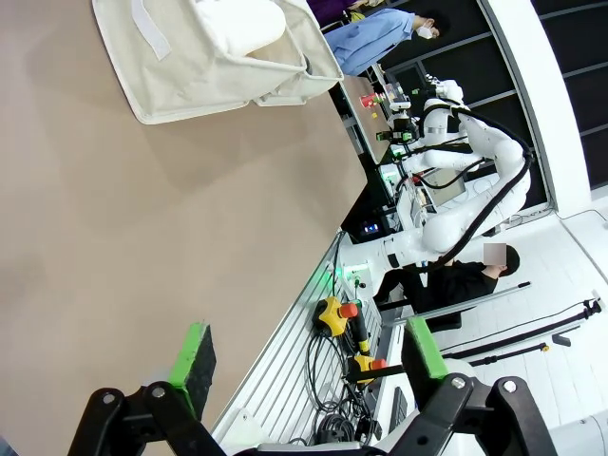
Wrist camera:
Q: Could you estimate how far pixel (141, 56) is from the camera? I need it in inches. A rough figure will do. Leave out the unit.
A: 13
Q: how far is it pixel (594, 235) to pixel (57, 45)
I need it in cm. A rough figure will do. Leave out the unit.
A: 440
